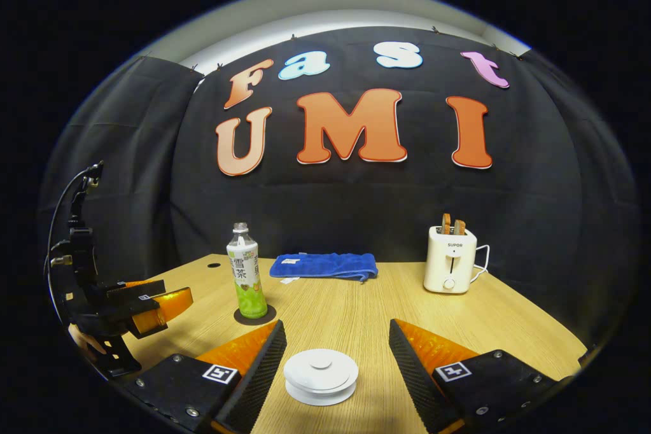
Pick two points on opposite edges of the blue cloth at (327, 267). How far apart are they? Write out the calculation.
Real size ≈ 32.2 cm
Edge pixels: (271, 267), (376, 267)
Size in the image = 376 − 271 = 105 px
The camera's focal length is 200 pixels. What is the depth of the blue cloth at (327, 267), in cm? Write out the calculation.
Depth = focal length × real size ÷ size in the image = 200 × 32.2 ÷ 105 = 61.3 cm
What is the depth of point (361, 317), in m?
0.350
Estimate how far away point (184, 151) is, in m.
0.744
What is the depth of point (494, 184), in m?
0.515
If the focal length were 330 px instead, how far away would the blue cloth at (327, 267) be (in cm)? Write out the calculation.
Depth = focal length × real size ÷ size in the image = 330 × 32.2 ÷ 105 = 101.2 cm
